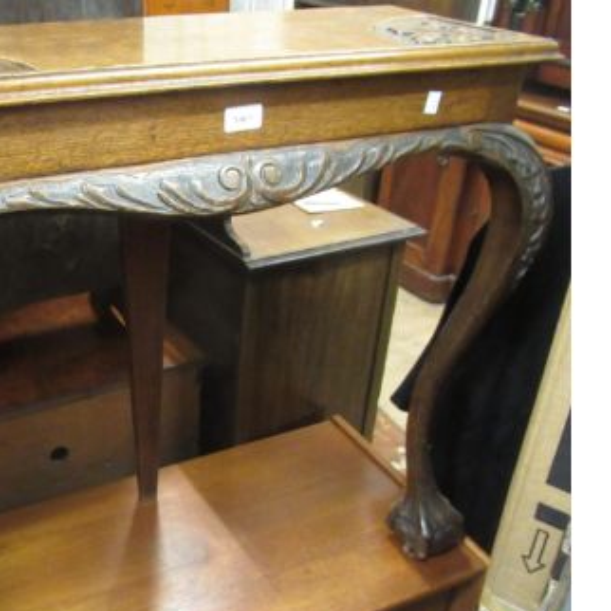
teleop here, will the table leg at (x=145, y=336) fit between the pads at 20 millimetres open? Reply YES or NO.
NO
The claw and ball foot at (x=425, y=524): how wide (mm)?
94 millimetres
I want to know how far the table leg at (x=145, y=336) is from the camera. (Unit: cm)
154.6 centimetres
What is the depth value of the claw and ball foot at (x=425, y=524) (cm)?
154.6 centimetres
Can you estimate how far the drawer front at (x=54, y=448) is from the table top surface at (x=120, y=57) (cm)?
78.2 centimetres
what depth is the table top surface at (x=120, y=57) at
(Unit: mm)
1196 millimetres
